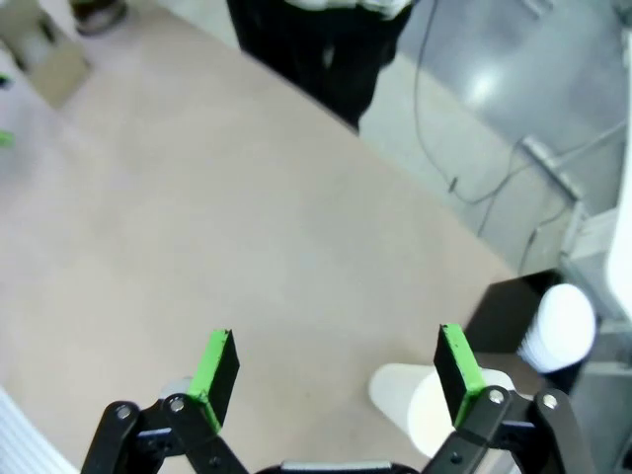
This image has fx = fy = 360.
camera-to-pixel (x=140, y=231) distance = 40.9 centimeters
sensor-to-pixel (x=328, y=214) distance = 44.9 centimeters
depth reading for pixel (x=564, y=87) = 186.3 centimeters
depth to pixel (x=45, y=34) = 39.1 centimeters
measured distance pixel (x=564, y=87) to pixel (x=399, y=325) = 243.2 centimeters
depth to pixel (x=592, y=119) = 185.8 centimeters
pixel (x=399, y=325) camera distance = 43.6 centimeters
